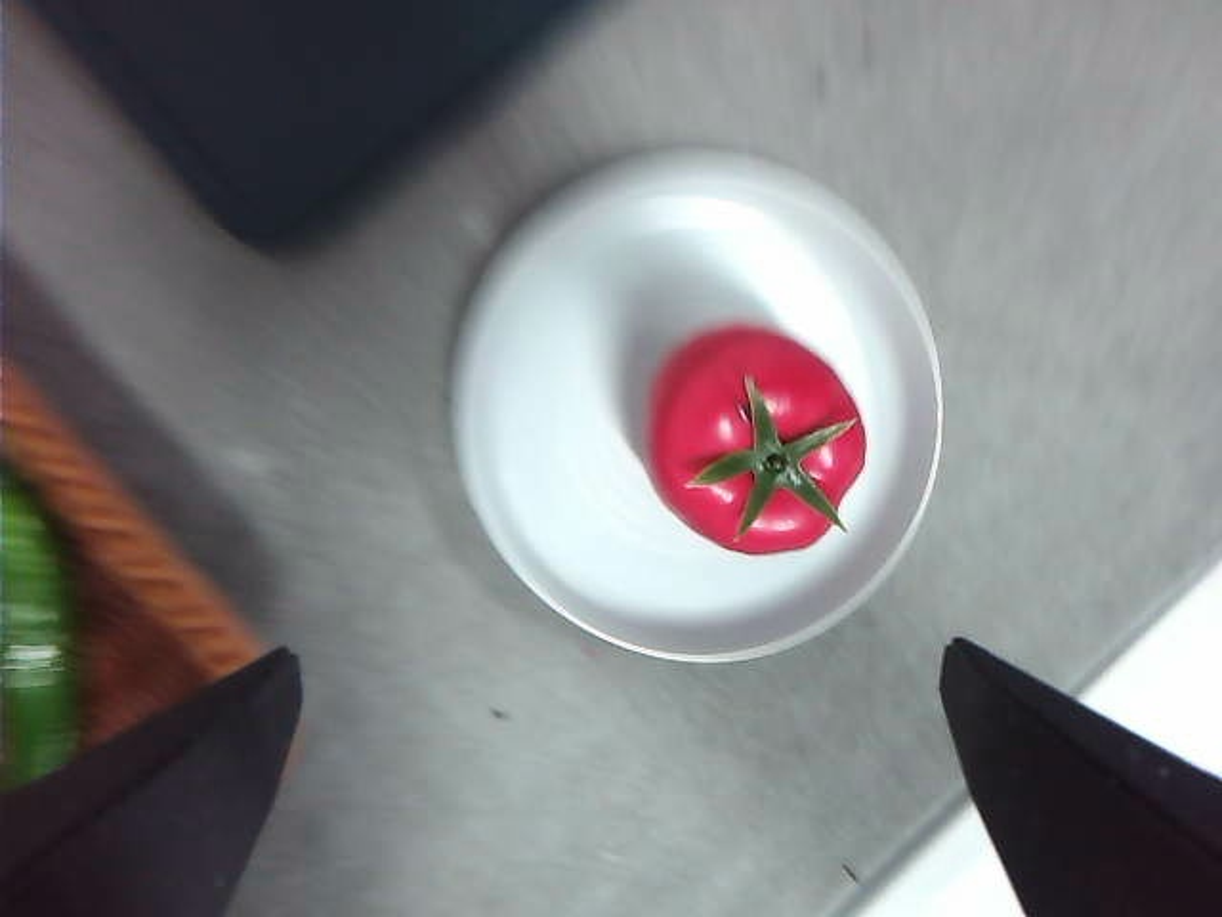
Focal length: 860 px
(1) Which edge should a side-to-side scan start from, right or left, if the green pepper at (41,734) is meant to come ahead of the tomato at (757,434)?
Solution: left
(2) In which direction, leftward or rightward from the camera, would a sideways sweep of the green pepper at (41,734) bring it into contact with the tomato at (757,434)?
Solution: rightward
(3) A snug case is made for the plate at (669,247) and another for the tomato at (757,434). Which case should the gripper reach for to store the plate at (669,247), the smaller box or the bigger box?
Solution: the bigger box
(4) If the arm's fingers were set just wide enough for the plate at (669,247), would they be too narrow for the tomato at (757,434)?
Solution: no
